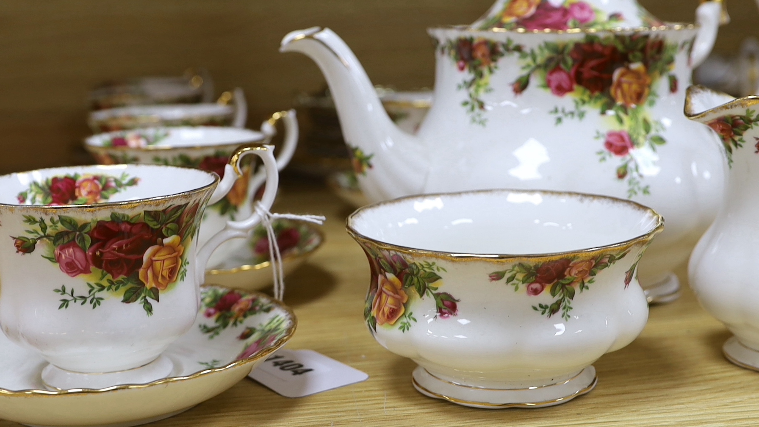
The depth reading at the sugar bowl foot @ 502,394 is 48.6 cm.
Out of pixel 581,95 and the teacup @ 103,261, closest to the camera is the teacup @ 103,261.
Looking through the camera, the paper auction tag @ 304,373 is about 52.5 cm away.
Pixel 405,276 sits 47.9 cm from the camera.
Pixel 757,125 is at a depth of 50.4 cm.
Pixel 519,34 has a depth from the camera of 57.3 cm.
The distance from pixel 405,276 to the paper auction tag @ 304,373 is 7.0 cm.
